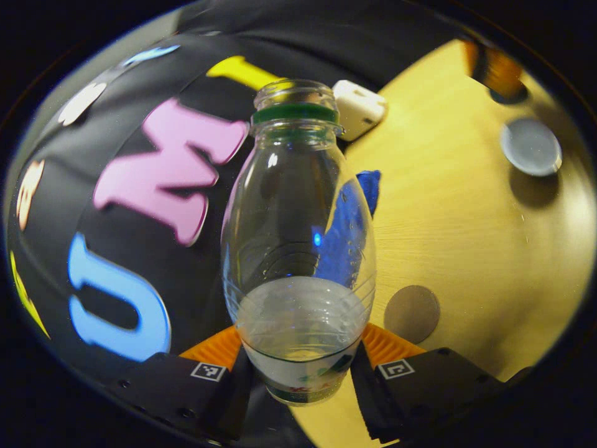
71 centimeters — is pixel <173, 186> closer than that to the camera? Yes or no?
Yes
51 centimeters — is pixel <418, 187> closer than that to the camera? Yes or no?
Yes
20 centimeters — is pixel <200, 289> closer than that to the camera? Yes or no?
No
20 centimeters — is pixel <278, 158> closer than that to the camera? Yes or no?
Yes
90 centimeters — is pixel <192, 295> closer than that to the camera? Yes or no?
Yes
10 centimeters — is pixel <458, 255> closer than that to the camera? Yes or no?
No
